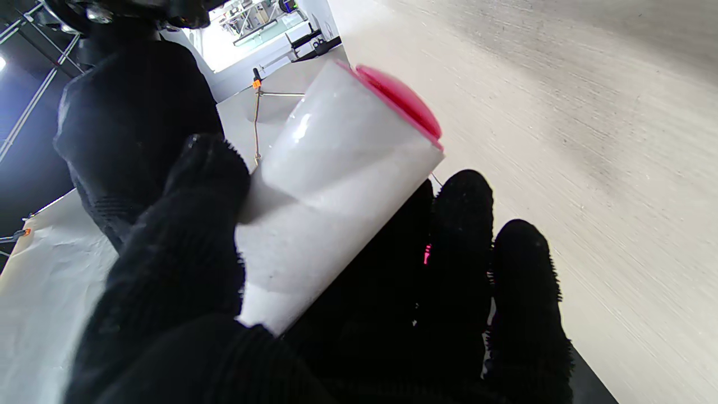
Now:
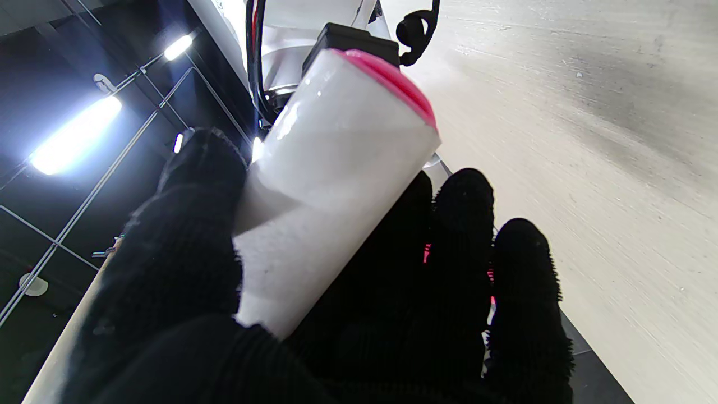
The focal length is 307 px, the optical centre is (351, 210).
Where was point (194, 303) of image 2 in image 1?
on the gripper
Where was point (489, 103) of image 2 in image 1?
[416, 38]
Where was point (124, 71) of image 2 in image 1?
[3, 19]
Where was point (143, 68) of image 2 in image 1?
[29, 15]
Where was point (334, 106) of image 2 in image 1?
moved
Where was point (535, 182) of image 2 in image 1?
[461, 120]
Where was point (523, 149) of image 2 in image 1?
[449, 86]
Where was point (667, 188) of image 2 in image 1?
[570, 110]
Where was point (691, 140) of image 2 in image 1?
[591, 56]
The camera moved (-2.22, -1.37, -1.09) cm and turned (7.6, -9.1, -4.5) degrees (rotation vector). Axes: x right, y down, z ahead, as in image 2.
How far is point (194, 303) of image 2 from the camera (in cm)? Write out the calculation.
Match in image 1: it moves with the camera, so can't triangulate
Estimated depth ≈ 6.2 cm
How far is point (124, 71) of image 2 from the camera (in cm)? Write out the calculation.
Match in image 1: (3, 19)
Lens distortion: too large to triangulate
Estimated depth ≈ 338.4 cm
